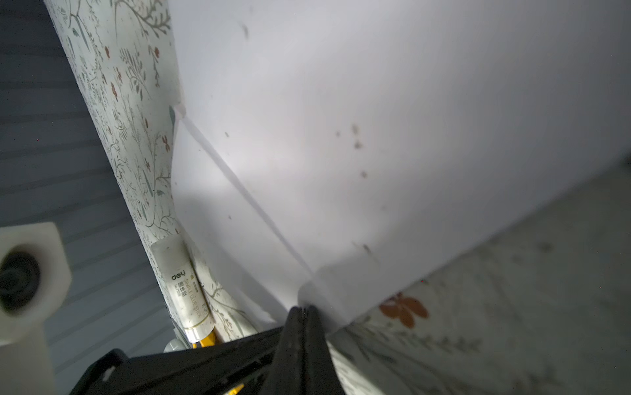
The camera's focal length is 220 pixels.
- Tell me the distance from the viewpoint to point (165, 130). No need to be exact.
- 15 cm
- From this vantage point, how far off is point (380, 300)? No need to be exact.
- 7 cm
- Can you tell if point (80, 240) is more than 70 cm away from the camera?
- No
